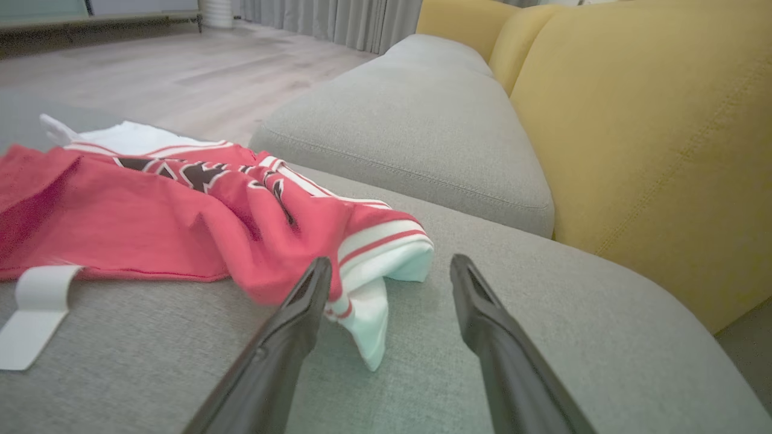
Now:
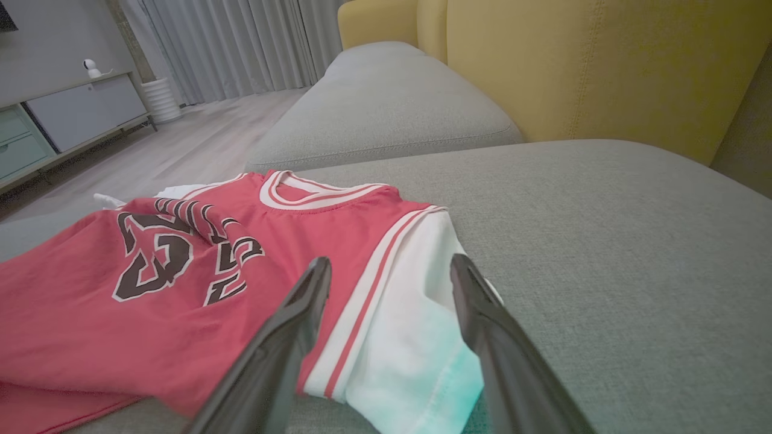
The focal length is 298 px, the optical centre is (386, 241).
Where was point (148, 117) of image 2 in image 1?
[198, 15]
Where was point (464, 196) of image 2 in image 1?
hidden
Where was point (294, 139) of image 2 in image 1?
[321, 121]
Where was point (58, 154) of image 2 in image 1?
[90, 16]
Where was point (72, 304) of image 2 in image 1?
out of view
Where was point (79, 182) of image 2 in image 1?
[100, 53]
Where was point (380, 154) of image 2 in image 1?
[404, 178]
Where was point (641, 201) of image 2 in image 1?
[661, 409]
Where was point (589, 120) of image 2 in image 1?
[631, 240]
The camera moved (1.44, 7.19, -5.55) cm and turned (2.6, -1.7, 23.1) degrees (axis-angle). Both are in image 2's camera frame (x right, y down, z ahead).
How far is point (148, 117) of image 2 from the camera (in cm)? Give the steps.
Match in image 1: (198, 15)
Lens distortion: too large to triangulate
Depth ≈ 244.7 cm
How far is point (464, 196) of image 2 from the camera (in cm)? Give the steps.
Match in image 1: hidden, so can't triangulate
Depth ≈ 26.8 cm
